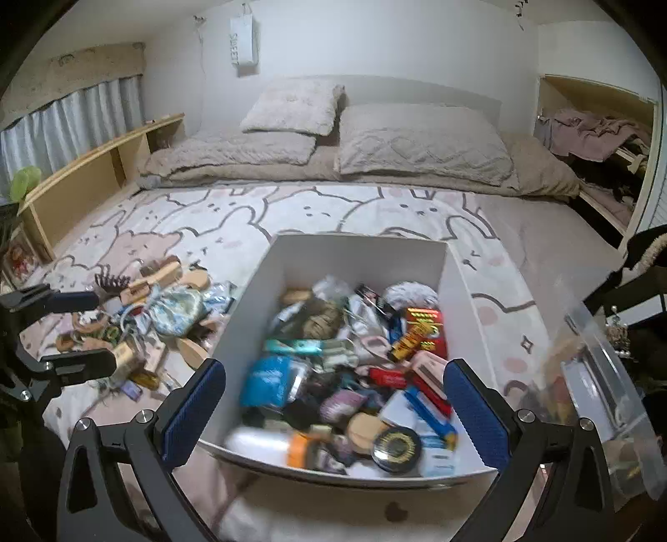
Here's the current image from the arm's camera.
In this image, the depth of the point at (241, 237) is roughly 58.8 cm.
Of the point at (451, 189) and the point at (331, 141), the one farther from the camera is the point at (331, 141).
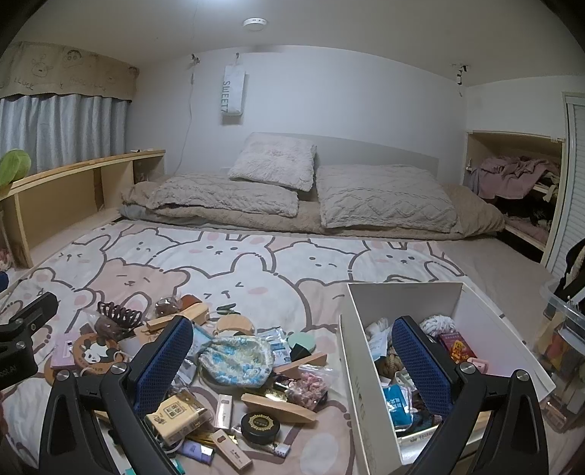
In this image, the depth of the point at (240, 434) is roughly 21.6 cm.
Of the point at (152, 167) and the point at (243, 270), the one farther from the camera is the point at (152, 167).
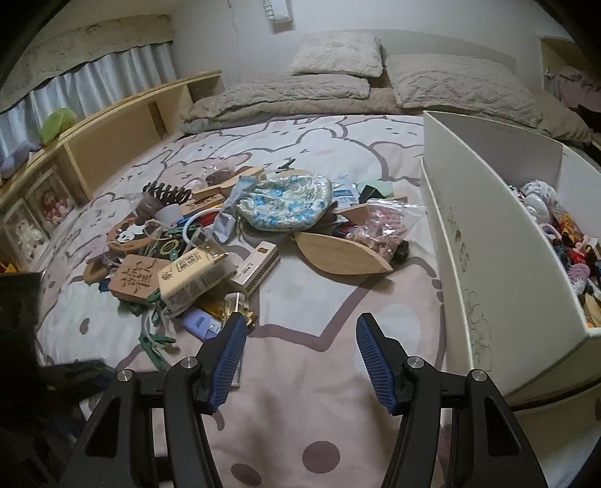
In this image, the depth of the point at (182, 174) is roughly 54.2 cm.
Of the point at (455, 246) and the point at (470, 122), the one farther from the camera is the point at (470, 122).
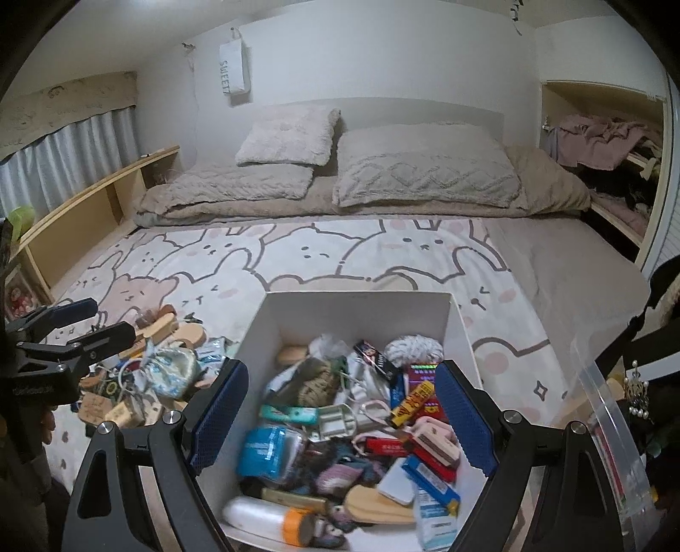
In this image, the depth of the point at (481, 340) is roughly 39.3 cm.
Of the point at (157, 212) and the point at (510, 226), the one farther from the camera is the point at (157, 212).
